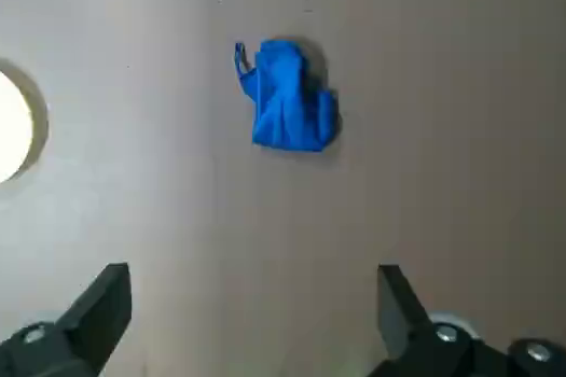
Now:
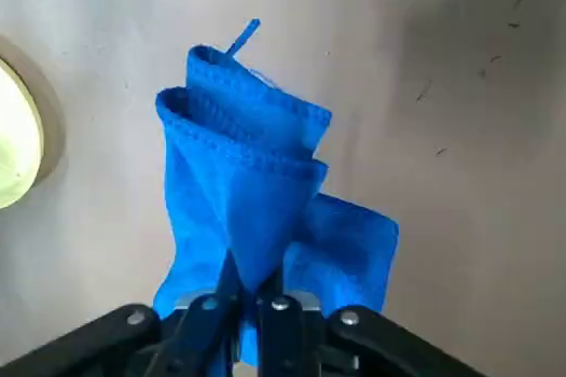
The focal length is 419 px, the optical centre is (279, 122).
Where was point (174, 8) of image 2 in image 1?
[111, 27]
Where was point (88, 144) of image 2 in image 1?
[61, 125]
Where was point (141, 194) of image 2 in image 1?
[98, 157]
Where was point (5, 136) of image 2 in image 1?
[5, 126]
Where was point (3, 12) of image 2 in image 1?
[7, 44]
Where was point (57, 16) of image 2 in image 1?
[41, 42]
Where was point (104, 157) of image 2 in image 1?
[71, 133]
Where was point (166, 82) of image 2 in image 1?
[110, 74]
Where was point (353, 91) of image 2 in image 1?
[224, 62]
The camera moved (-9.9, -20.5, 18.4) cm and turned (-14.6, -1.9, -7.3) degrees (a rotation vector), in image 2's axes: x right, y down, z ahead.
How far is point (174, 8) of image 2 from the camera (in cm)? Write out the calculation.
Same point in image 1: (111, 27)
Lens distortion: small
Corrected for the turn = (111, 27) rotated by (14.6, 1.9, 7.3) degrees = (132, -115)
Parallax in y = -115 - 8 = -123 px
Pixels from centre = -115 - 122 = -237 px
Depth = (focal length * move down - pixels from centre * move ahead) / parallax = (419 * (-20.5) - (-237) * 18.4) / (-123) = (-8589.5 - (-4360.8)) / (-123) = -4228.7 / (-123) = 34.4 cm
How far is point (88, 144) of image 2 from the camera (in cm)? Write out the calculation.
Same point in image 1: (61, 125)
Lens distortion: small
Corrected for the turn = (61, 125) rotated by (14.6, 1.9, 7.3) degrees = (78, -11)
Parallax in y = -11 - 144 = -155 px
Pixels from centre = -11 - 122 = -133 px
Depth = (focal length * move down - pixels from centre * move ahead) / parallax = (419 * (-20.5) - (-133) * 18.4) / (-155) = (-8589.5 - (-2447.2)) / (-155) = -6142.3 / (-155) = 39.6 cm
